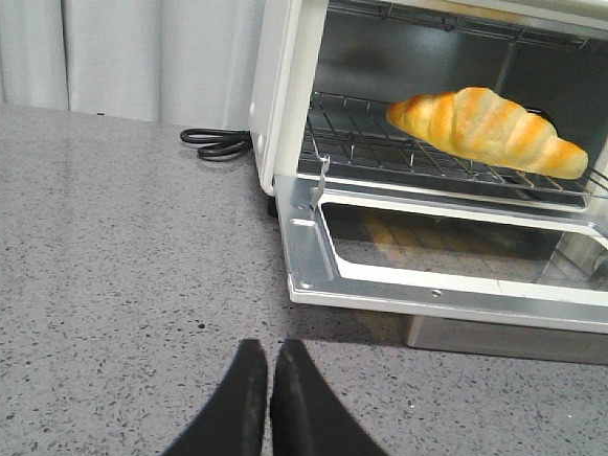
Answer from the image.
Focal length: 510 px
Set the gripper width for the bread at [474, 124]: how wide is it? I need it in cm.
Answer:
5.2 cm
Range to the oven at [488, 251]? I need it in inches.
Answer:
17.1 in
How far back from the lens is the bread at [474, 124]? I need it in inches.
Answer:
15.3 in
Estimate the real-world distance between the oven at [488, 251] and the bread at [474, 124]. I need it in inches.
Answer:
4.4 in
